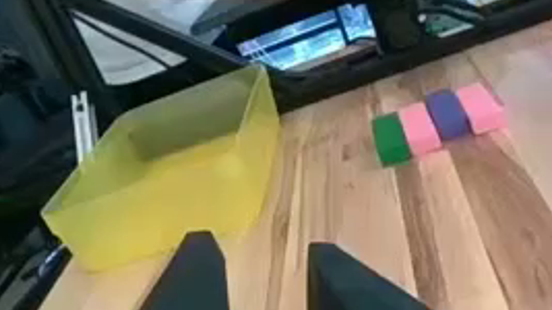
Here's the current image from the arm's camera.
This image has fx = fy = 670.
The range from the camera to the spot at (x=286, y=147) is 680 mm.
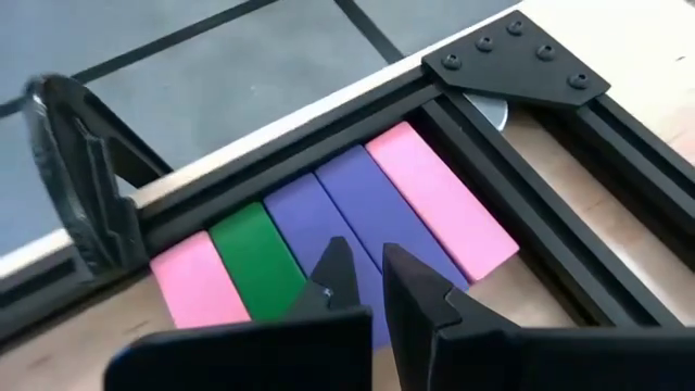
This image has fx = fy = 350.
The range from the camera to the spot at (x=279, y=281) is 135 mm.
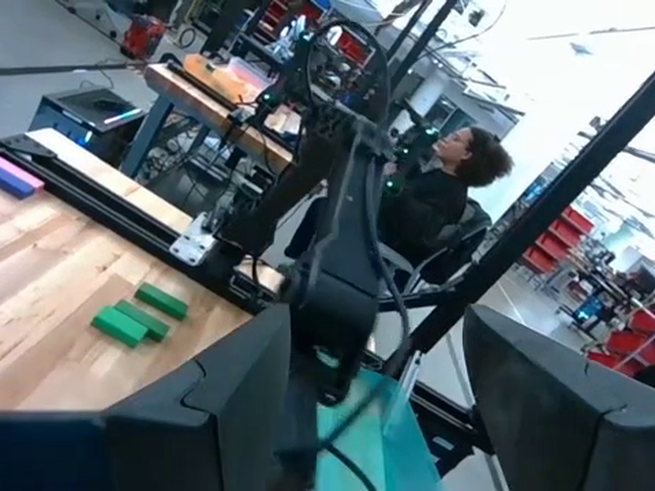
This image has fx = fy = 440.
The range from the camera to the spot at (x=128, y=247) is 706 mm.
